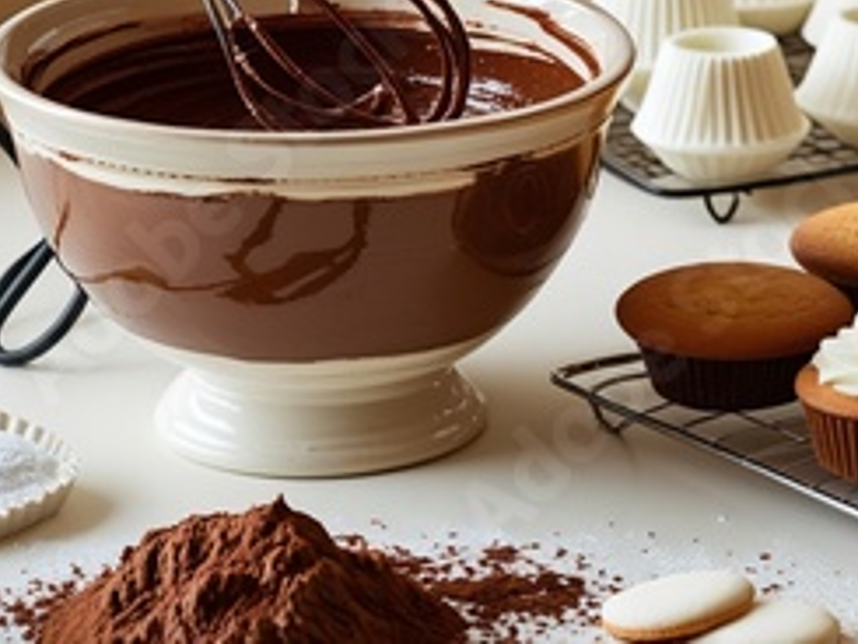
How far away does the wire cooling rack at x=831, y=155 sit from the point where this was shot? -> Seen from the camera, the wire cooling rack at x=831, y=155 lies at a depth of 5.5 ft.
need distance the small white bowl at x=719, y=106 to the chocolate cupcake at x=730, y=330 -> Measured in 3D, the distance from the small white bowl at x=719, y=106 to the chocolate cupcake at x=730, y=330 is 0.7 ft.
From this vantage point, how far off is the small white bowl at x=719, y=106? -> The estimated depth of the small white bowl at x=719, y=106 from the camera is 5.3 ft.
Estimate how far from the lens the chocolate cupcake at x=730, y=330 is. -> The z-distance from the camera to the chocolate cupcake at x=730, y=330 is 4.6 ft.
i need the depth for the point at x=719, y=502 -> The point at x=719, y=502 lies at roughly 4.5 ft from the camera.
